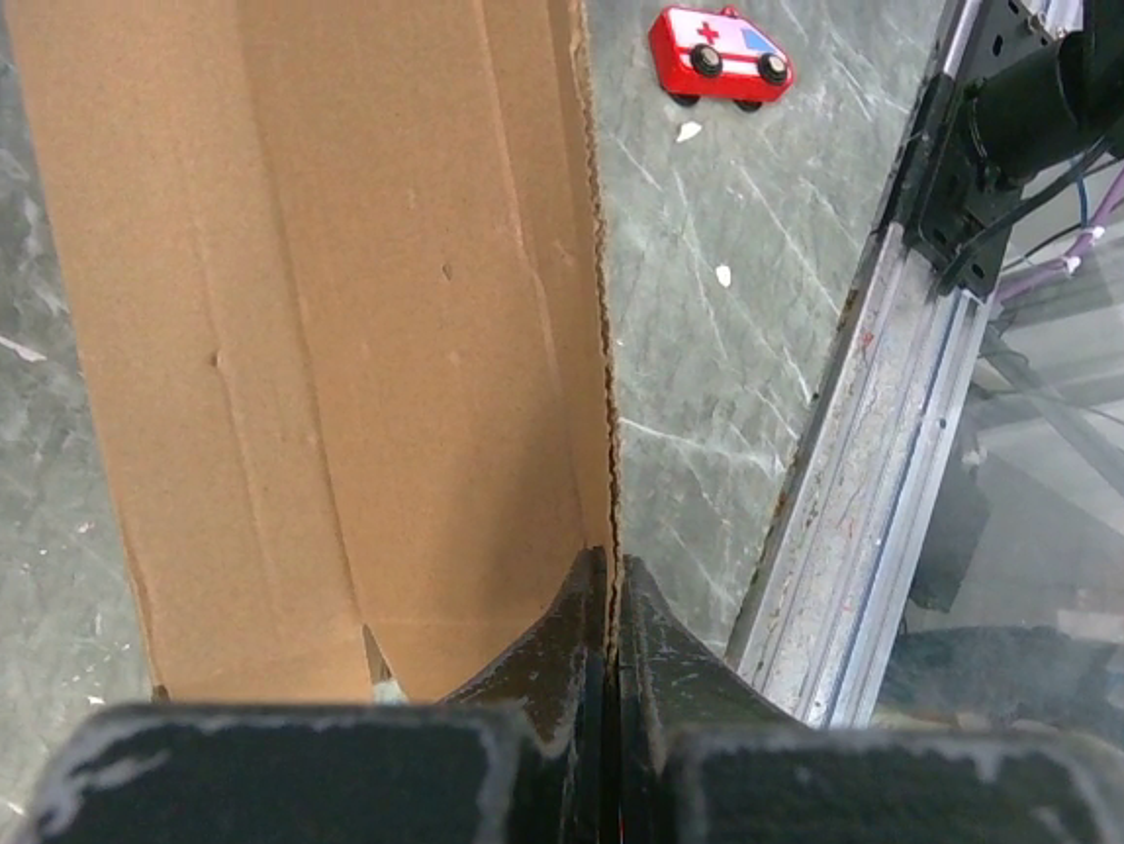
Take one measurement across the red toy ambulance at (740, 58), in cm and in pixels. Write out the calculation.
True size ≈ 6.6 cm
Edge pixels: (655, 58), (788, 58)
Size in the image = 788 − 655 = 133 px
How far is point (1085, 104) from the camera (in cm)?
38.7
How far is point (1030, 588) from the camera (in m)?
0.469
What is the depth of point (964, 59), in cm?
46.2
